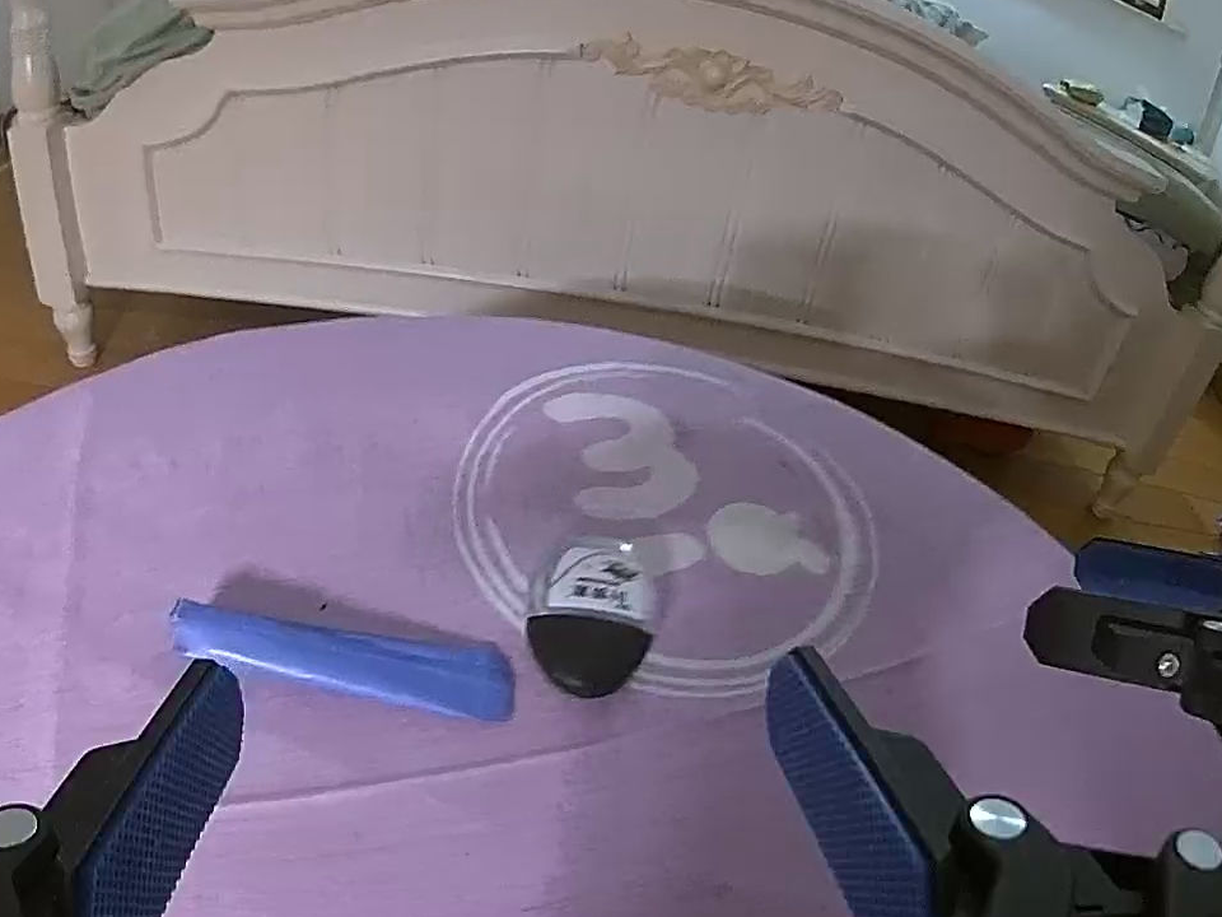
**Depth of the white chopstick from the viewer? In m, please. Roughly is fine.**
White chopstick not visible.

**Give the depth of the blue wrapper relative to the camera. In m, please. Roughly is fine.**
Approx. 0.21 m.

**Locate the cream bed with one point.**
(624, 171)

